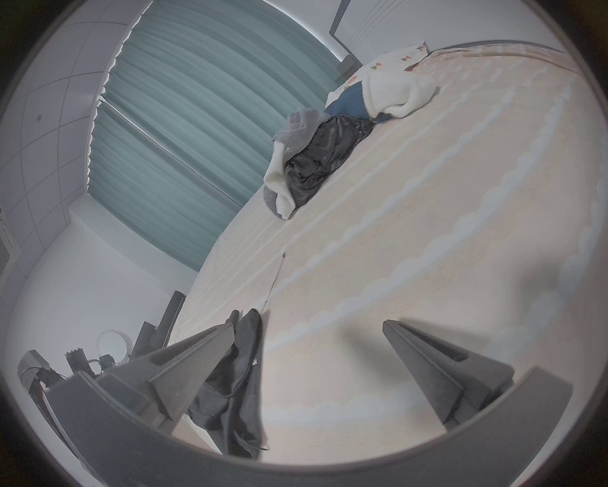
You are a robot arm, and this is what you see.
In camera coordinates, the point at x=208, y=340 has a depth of 0.064 meters.
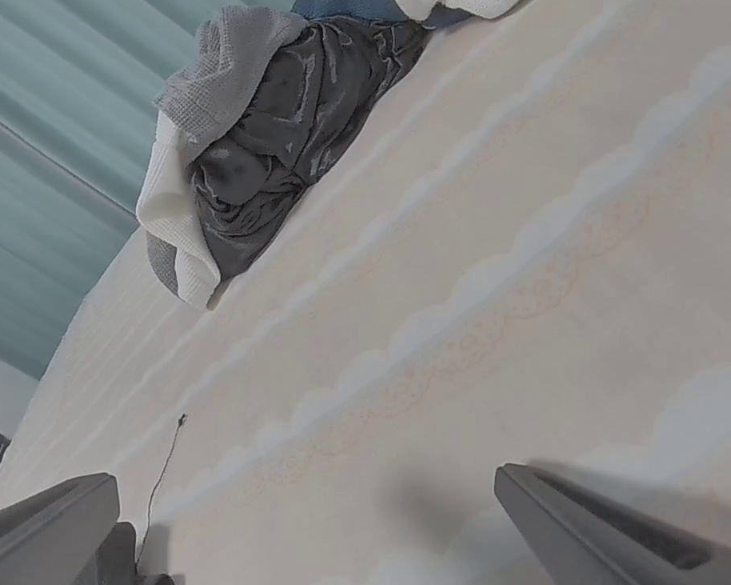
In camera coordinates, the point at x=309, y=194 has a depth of 0.306 meters.
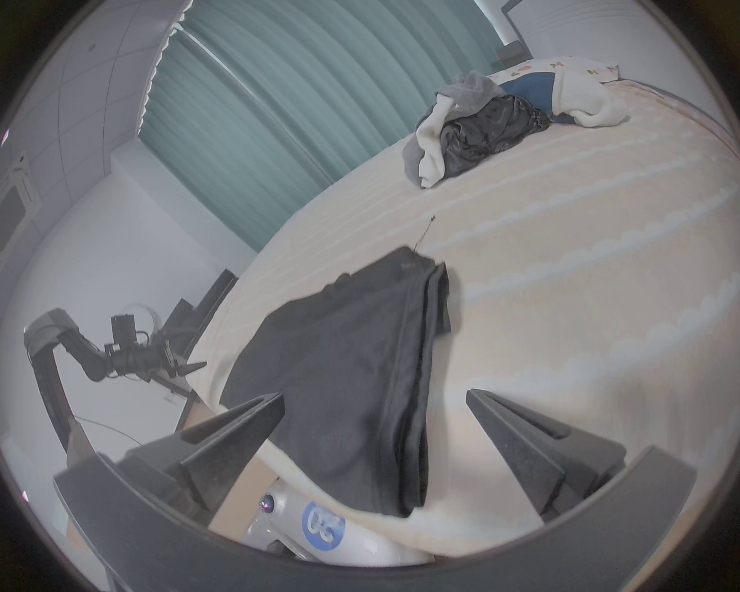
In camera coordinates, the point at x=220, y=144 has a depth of 1.374 meters.
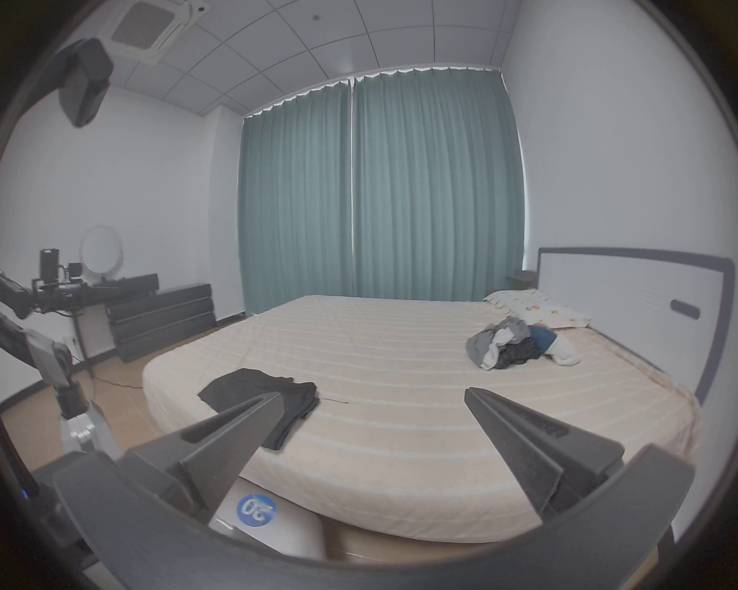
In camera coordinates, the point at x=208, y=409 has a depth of 0.390 meters.
